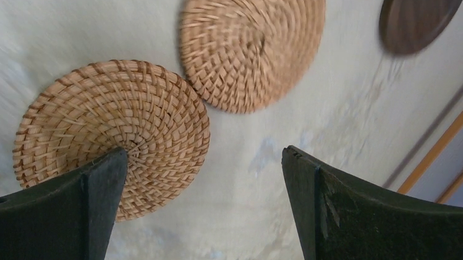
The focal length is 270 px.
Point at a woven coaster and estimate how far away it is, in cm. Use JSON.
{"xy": [123, 104], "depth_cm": 13.9}
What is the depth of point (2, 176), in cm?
13.6
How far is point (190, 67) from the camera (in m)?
0.15
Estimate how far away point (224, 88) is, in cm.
16.2
